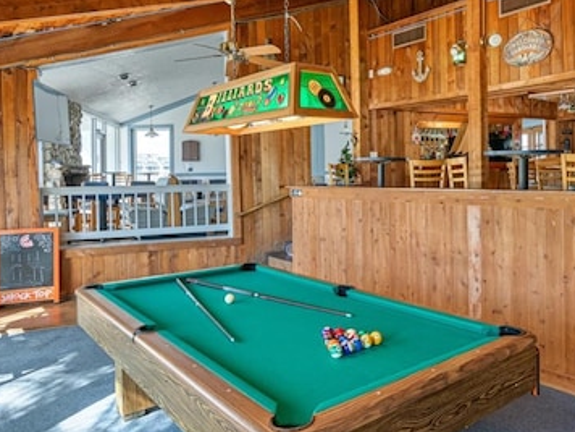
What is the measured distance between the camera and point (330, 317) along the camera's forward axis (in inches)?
99.6

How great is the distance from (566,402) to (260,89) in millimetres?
2728

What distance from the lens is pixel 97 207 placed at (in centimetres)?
660

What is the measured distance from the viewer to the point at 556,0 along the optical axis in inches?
189

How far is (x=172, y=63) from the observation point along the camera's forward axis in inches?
389

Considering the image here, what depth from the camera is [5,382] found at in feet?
12.9

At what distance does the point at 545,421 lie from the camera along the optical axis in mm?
2988

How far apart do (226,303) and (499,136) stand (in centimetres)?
892

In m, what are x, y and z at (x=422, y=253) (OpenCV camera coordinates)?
(1.18, 0.32, 4.47)

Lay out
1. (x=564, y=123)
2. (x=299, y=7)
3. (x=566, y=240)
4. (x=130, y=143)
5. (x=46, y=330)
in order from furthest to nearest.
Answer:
(x=130, y=143), (x=564, y=123), (x=299, y=7), (x=46, y=330), (x=566, y=240)

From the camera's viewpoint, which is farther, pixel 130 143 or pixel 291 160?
pixel 130 143

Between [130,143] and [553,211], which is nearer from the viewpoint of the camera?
[553,211]

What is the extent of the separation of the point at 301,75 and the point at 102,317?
5.25 ft

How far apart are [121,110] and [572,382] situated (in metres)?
12.9

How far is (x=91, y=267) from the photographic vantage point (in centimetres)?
646

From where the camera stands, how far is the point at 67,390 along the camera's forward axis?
3.71 metres

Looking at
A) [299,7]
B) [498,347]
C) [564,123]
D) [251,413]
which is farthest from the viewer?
[564,123]

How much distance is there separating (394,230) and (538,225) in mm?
1455

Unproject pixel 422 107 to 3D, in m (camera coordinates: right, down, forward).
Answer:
(1.94, -1.55, 7.17)

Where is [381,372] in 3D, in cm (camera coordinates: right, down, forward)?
(33, 54, 183)

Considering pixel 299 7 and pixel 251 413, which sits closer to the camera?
pixel 251 413

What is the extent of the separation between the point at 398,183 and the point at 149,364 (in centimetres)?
598

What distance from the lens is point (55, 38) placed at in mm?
5886
